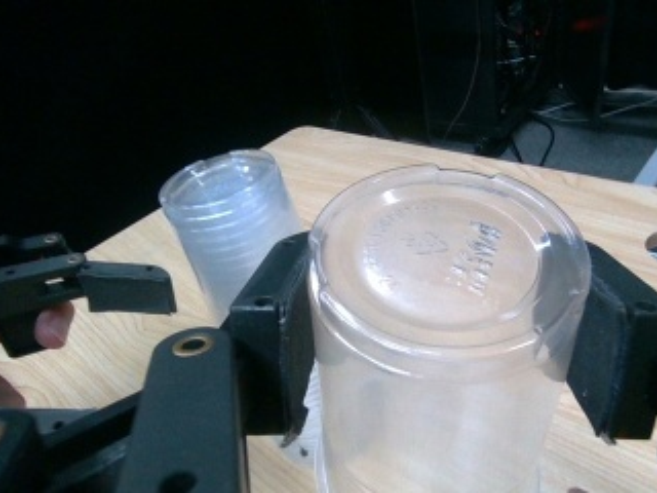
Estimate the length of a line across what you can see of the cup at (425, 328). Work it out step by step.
Real span ≈ 4.5 cm
Opposite edges: (315, 328), (575, 328)
Span in pixels = 575 − 315 = 260 px
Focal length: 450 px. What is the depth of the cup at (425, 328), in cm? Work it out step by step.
Distance from the camera = focal length × real span ÷ span in pixels = 450 × 4.5 ÷ 260 = 7.8 cm
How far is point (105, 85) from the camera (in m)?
1.048
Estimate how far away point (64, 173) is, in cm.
103.8
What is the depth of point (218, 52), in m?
1.253
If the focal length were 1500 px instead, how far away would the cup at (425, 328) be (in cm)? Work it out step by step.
Distance from the camera = focal length × real span ÷ span in pixels = 1500 × 4.5 ÷ 260 = 26.0 cm
